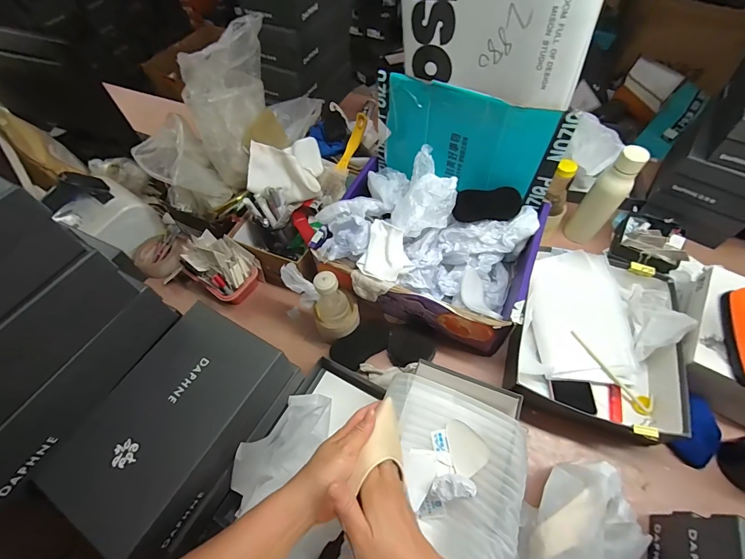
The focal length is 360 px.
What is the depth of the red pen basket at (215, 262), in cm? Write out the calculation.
Edges: (186, 240), (252, 291)
Real size parallel to the image plane ≈ 18.4 cm
Apparent size = √((252 − 186)² + (291 − 240)²) = 83 px
Depth = focal length × real size ÷ apparent size = 360 × 18.4 ÷ 83 = 79.8 cm
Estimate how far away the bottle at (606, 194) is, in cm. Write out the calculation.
Edges: (643, 148), (570, 241)
Real size parallel to the image plane ≈ 25.1 cm
Apparent size = √((643 − 570)² + (241 − 148)²) = 118 px
Depth = focal length × real size ÷ apparent size = 360 × 25.1 ÷ 118 = 76.6 cm
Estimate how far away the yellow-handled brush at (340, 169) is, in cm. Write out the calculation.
Edges: (365, 111), (325, 205)
Real size parallel to the image plane ≈ 24.2 cm
Apparent size = √((365 − 325)² + (205 − 111)²) = 102 px
Depth = focal length × real size ÷ apparent size = 360 × 24.2 ÷ 102 = 85.4 cm
